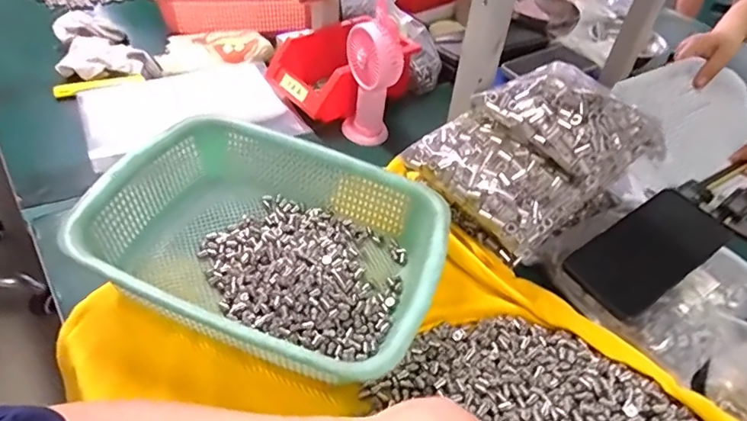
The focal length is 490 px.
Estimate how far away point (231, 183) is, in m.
0.394
